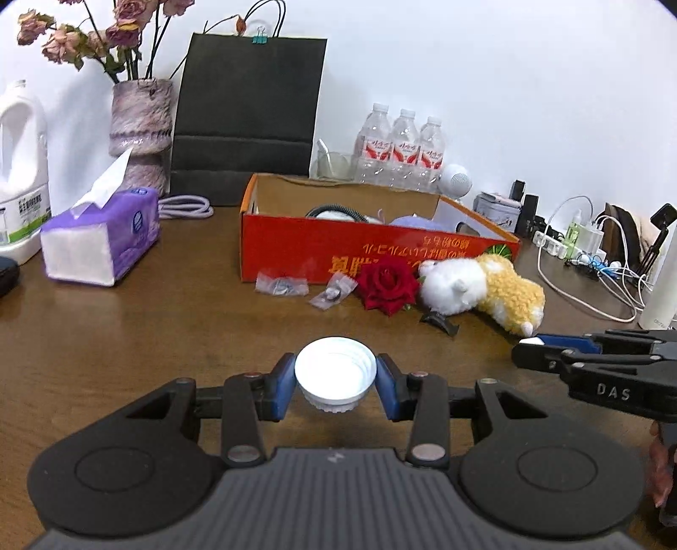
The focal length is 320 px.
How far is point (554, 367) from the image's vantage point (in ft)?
0.538

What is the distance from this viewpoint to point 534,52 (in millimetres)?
553

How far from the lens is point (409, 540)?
0.119 feet

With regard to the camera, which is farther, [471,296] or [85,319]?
[471,296]

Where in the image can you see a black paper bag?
(250,114)

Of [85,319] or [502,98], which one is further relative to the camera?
[502,98]

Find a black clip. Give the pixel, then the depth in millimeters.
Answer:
(440, 318), 282 millimeters

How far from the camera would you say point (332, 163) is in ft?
2.082

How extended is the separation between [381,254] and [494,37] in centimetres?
71.5

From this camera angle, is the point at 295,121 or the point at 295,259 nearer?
the point at 295,259

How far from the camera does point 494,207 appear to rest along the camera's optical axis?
684mm

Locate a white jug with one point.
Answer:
(19, 169)

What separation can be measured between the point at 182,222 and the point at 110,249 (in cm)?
21.0

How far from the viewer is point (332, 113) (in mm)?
602

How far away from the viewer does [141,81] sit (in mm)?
390

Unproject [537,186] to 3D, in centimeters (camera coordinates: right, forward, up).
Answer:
(58.1, 75.5, 28.2)

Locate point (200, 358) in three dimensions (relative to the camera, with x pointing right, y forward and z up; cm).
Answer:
(-9.6, 20.4, -5.3)

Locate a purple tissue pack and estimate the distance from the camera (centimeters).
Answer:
[102,241], 23.1 centimeters

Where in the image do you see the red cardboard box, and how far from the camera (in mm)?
(322, 254), 302 mm

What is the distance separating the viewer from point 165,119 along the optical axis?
0.469 m

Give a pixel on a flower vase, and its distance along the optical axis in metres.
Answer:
(142, 123), 0.431 metres

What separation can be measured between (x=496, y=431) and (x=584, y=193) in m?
1.121

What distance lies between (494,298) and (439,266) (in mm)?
66
